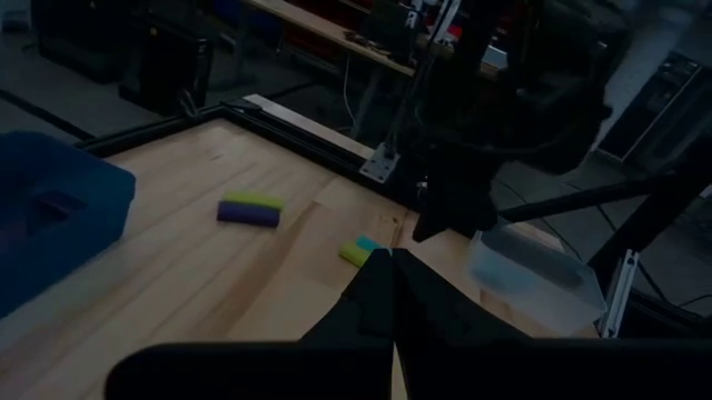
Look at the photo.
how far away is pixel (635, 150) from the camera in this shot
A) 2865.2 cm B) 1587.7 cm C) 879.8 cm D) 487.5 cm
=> D
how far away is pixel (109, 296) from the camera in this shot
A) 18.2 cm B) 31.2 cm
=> B
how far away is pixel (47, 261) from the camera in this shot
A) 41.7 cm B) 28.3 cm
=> B
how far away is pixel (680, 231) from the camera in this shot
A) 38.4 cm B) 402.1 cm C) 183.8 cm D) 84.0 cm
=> B
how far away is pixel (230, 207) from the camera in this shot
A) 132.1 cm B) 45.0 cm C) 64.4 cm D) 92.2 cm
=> B
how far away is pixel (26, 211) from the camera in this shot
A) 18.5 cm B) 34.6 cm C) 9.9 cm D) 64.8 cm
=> B
